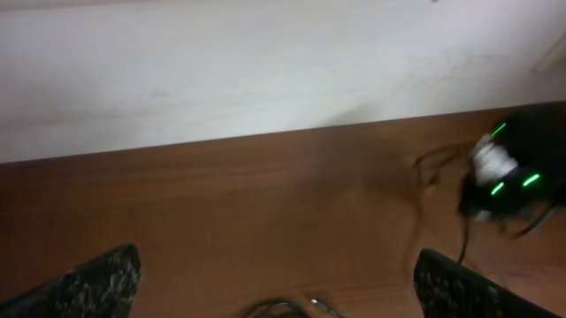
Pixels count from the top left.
[INFO] closest to lens, the spot at (x=133, y=117) or the spot at (x=242, y=18): the spot at (x=242, y=18)
[INFO] the spot at (x=59, y=94)–the spot at (x=499, y=132) distance: 78 cm
[INFO] measured depth of the spot at (x=540, y=59): 69 cm
[INFO] the spot at (x=499, y=132) distance to camera: 43 cm
[INFO] the spot at (x=411, y=215) depth: 64 cm
[INFO] the spot at (x=59, y=94) camera depth: 56 cm
[INFO] depth reading for the spot at (x=163, y=295): 54 cm
[INFO] the spot at (x=411, y=215) / the spot at (x=133, y=117) distance: 66 cm
